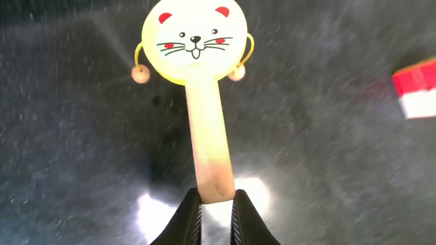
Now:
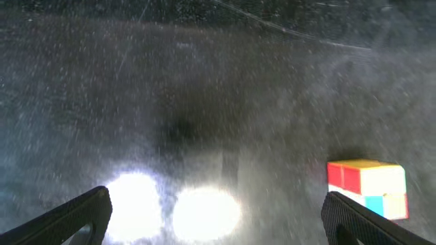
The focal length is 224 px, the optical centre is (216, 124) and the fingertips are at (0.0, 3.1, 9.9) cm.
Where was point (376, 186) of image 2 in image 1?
out of view
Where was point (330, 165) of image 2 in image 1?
[398, 75]
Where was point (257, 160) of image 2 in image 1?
[321, 95]
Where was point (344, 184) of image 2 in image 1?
[426, 85]
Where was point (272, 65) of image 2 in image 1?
out of view
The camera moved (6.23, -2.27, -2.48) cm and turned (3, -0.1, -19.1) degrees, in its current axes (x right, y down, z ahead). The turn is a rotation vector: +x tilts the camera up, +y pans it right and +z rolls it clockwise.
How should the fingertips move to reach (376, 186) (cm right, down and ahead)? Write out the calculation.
Same point in image 1: out of view, so can't triangulate
Estimated depth ~ 21.8 cm
Right of the camera = (x - centre x) * depth / focal length = (376 - 216) * 21.8 / 224 = 15.6 cm
Down from the camera = (y - centre y) * depth / focal length = (186 - 124) * 21.8 / 224 = 6.0 cm
From the fingertips = (right, down, depth) - fingertips = (15.6, 6.0, 21.8) - (0.0, 3.1, 9.9) = (15.6, 2.9, 11.9) cm
Between the fingers? no
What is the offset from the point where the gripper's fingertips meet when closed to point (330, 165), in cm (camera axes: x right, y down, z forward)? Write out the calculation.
Same point in image 1: (398, 75)
Lens distortion: small
Corrected for the turn = (398, 75) rotated by (-3, 0.1, 19.1) degrees = (402, 149)
Shift in x = 402 - 330 = 72 px
Pixels from centre = 402 - 216 = 186 px
Depth = (focal length * move right - pixels from centre * move ahead) / shift = (224 * 6.23 - 186 * (-2.48)) / 72 = (1395.52 - (-461.28)) / 72 = 1856.8 / 72 = 25.8 cm
Right of the camera = (x - centre x) * depth / focal length = (330 - 216) * 25.8 / 224 = 13.1 cm
Down from the camera = (y - centre y) * depth / focal length = (165 - 124) * 25.8 / 224 = 4.7 cm
From the fingertips = (right, down, depth) - fingertips = (13.1, 4.7, 25.8) - (0.0, 3.1, 9.9) = (13.1, 1.6, 15.9) cm
Between the fingers? no
